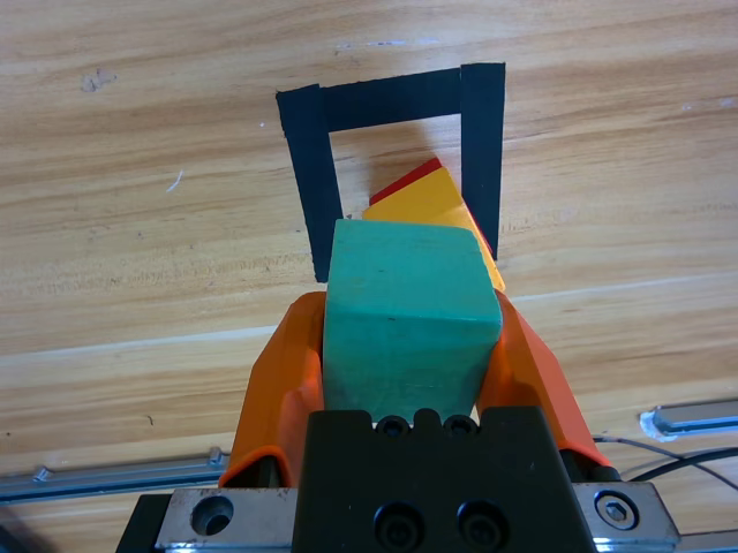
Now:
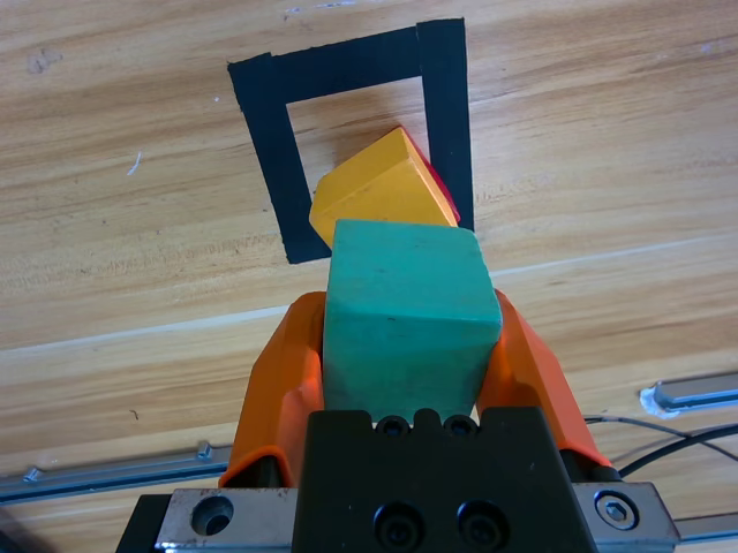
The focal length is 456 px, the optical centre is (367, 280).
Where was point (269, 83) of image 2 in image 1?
[314, 112]
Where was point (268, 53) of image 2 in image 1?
[316, 84]
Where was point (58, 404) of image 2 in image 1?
[74, 407]
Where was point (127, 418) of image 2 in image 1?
[142, 423]
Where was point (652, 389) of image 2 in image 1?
[651, 413]
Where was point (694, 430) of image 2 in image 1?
[688, 452]
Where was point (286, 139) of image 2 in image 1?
[325, 165]
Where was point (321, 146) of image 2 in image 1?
[358, 174]
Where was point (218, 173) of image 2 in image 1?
[256, 194]
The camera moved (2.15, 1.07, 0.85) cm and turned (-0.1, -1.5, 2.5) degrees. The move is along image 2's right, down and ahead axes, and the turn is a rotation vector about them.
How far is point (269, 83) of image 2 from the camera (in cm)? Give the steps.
Match in image 1: (314, 112)
Lens distortion: small
Without the rotation = (314, 112) rotated by (0.1, 1.5, -2.5) degrees = (319, 114)
Parallax in x = 319 - 269 = 50 px
Pixels from centre = 319 - 367 = -48 px
Depth = (focal length * move right - pixels from centre * move ahead) / parallax = (456 * 2.15 - (-48) * 0.85) / 50 = (980.4 - (-40.8)) / 50 = 1021.2 / 50 = 20.4 cm
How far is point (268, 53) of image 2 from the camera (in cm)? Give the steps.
Match in image 1: (316, 84)
Lens distortion: small
Without the rotation = (316, 84) rotated by (0.1, 1.5, -2.5) degrees = (320, 86)
Parallax in x = 320 - 268 = 52 px
Pixels from centre = 320 - 367 = -47 px
Depth = (focal length * move right - pixels from centre * move ahead) / parallax = (456 * 2.15 - (-47) * 0.85) / 52 = (980.4 - (-39.95)) / 52 = 1020.35 / 52 = 19.6 cm
